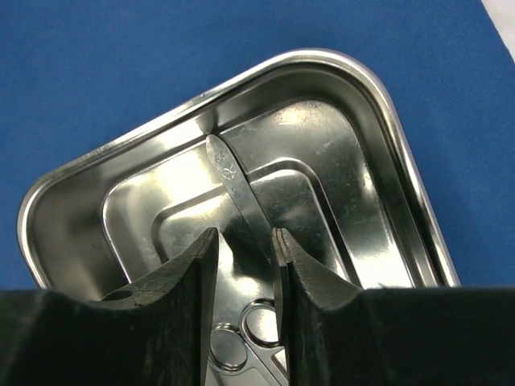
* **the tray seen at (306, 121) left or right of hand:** Right
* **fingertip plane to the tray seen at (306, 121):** 1.5 inches
